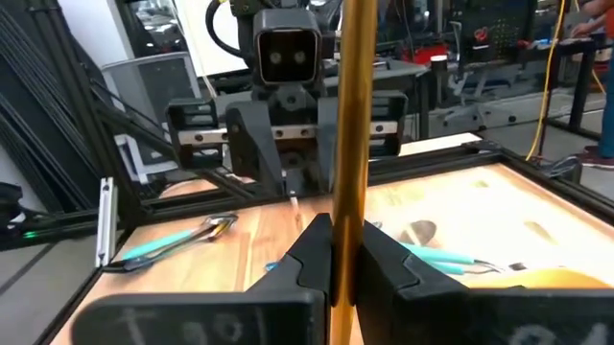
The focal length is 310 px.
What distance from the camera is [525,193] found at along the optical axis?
19.97 inches

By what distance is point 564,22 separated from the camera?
7.264ft

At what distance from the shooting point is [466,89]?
3148mm

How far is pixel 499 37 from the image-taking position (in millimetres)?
1948

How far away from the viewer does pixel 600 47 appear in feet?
7.404

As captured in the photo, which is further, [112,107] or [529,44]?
[529,44]

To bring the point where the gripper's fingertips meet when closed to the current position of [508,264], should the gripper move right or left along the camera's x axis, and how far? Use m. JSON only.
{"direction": "right", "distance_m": 0.228}

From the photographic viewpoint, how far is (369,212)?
527 millimetres

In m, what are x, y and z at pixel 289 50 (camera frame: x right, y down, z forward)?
(-0.018, -0.090, 0.229)

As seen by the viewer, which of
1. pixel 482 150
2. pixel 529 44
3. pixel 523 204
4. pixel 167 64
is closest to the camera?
pixel 523 204

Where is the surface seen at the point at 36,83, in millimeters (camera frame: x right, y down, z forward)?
(-2005, -640, 2234)

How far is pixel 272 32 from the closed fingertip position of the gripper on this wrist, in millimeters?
164

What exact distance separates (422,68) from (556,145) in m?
2.323

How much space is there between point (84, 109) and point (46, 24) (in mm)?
128

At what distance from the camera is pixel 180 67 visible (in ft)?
5.889

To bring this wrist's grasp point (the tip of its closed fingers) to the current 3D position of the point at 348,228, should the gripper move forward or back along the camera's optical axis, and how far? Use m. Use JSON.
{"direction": "back", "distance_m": 0.030}

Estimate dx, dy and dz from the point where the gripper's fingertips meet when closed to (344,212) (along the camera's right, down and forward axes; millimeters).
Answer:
(-3, -8, -31)

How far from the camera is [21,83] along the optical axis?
7.190 ft

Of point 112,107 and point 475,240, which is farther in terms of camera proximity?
point 112,107

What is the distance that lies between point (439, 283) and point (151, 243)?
1.818ft

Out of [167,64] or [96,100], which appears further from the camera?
[167,64]

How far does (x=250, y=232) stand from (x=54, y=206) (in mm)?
2664

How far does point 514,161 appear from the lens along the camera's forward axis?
1.933 feet

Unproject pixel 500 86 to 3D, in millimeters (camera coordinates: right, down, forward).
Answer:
(1937, -884, 3198)

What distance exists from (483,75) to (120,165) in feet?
10.464

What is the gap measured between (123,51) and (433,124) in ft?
10.504

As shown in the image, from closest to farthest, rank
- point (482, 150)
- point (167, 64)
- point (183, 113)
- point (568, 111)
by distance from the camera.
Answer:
point (183, 113), point (482, 150), point (167, 64), point (568, 111)
